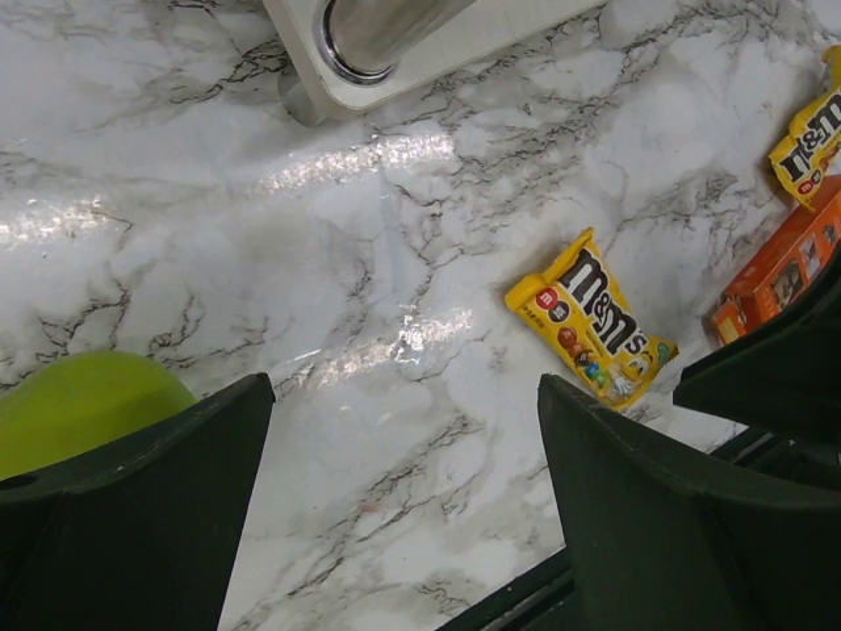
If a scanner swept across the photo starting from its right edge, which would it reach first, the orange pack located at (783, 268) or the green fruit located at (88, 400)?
The orange pack.
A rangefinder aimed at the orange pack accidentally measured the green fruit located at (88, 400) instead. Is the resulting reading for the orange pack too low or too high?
Too low.
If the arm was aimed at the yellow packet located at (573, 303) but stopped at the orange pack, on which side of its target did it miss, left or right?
Right.
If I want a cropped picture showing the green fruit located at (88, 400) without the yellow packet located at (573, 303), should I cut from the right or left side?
Right.
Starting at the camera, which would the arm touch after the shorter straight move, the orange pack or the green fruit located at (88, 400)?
The green fruit.
